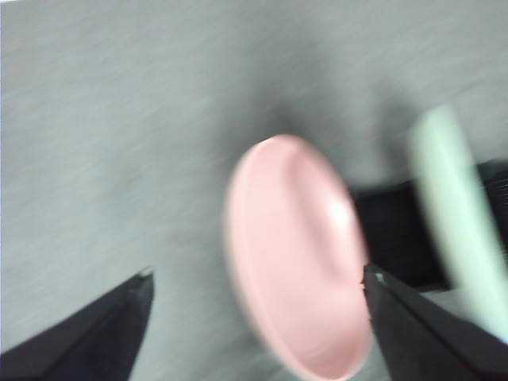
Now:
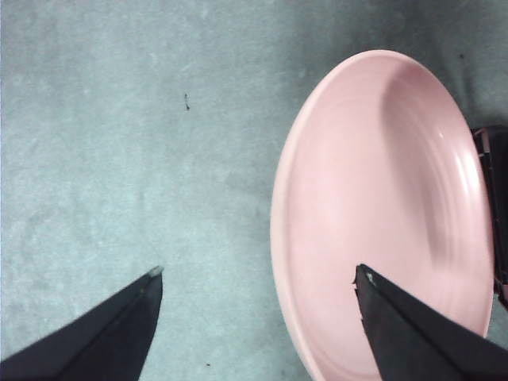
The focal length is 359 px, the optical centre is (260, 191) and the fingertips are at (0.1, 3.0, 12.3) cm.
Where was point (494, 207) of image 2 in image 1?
[367, 235]
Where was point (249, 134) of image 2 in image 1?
[190, 197]
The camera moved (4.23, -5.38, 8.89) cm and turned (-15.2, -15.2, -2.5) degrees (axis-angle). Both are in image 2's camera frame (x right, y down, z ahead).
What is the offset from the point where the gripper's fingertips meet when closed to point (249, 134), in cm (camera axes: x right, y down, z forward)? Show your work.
Same point in image 1: (190, 197)
Lens distortion: small
Without the rotation = (190, 197) rotated by (15.2, 15.2, 2.5) degrees = (288, 99)
Shift in x = 288 - 249 = 39 px
Pixels from centre = 288 - 260 = 28 px
Depth = (focal length × move right - pixels from centre × move ahead) / shift = (359 × 4.23 - 28 × 8.89) / 39 = (1518.57 - 248.92) / 39 = 1269.65 / 39 = 32.6 cm
Right of the camera = (x - centre x) × depth / focal length = (249 - 260) × 32.6 / 359 = -1.0 cm
Down from the camera = (y - centre y) × depth / focal length = (134 - 191) × 32.6 / 359 = -5.2 cm
Offset = (right, down, depth) - fingertips = (-1.0, -5.2, 32.6) - (0.1, 3.0, 12.3) = (-1.1, -8.2, 20.3) cm
Between the fingers? no
